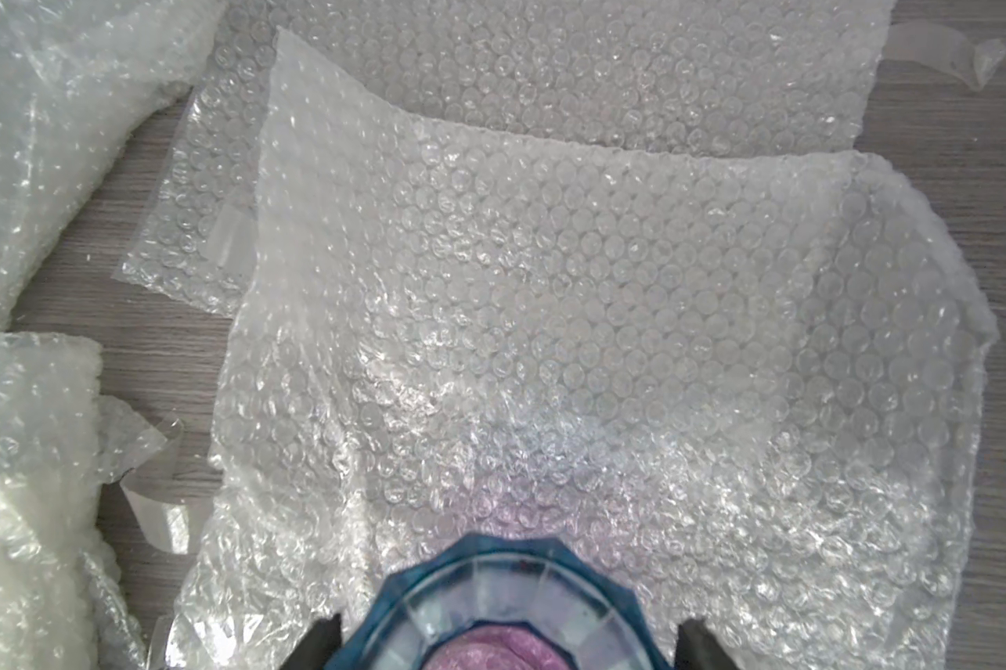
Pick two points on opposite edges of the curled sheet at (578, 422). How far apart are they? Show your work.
Physical size ≈ 30.2 cm
Endpoints: (226, 359), (971, 494)
Size in the image = √((971 - 226)² + (494 - 359)²) = 757 px
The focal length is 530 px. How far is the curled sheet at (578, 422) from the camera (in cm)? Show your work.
Distance = focal length × physical size / size in the image = 530 × 30.2 / 757 = 21.1 cm
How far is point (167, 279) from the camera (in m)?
0.252
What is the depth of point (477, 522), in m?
0.219
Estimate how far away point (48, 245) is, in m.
0.245
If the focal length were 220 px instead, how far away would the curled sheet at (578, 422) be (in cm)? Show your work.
Distance = focal length × physical size / size in the image = 220 × 30.2 / 757 = 8.8 cm
